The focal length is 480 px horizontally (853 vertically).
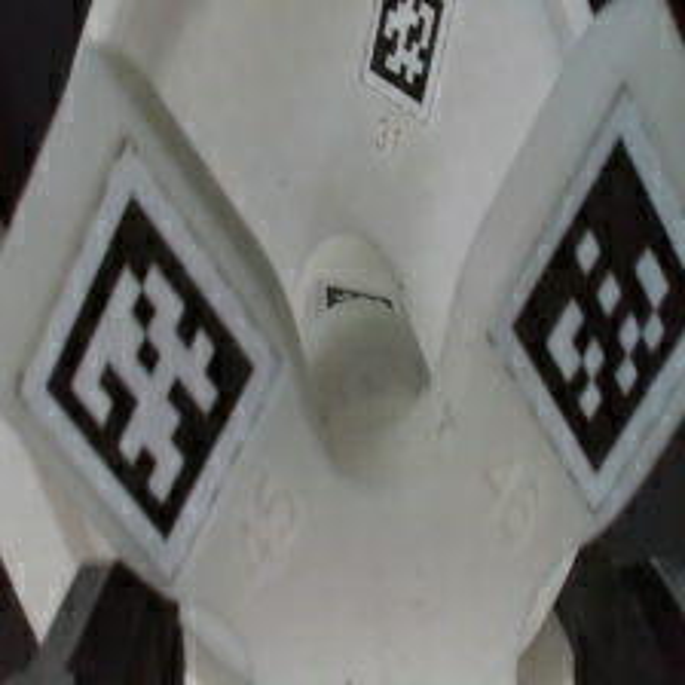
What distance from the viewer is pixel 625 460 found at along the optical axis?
7.1 centimetres

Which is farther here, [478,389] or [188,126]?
[188,126]

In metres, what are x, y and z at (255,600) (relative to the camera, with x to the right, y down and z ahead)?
(-0.014, 0.022, 0.072)

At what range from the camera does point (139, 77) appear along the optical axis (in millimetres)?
66

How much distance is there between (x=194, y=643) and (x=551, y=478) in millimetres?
162

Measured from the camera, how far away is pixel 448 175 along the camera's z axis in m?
0.176

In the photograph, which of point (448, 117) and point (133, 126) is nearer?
point (133, 126)

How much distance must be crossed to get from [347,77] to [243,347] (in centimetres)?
11.4

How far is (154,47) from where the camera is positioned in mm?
157

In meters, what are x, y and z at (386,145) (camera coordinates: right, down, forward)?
(0.014, -0.039, 0.172)

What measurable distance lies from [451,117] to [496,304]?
0.116 metres

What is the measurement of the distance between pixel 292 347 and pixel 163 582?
27 millimetres

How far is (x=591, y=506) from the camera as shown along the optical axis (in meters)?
0.072

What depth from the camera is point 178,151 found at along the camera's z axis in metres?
0.065

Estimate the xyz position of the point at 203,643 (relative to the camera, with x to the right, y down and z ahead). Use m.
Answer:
(-0.058, 0.069, 0.194)

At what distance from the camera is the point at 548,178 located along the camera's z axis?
64 mm

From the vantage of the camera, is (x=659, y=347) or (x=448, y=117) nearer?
(x=659, y=347)

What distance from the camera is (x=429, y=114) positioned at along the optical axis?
6.76 inches

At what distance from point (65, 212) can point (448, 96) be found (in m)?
0.136

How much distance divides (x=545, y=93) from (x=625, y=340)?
121 millimetres

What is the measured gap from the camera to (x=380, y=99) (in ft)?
0.555
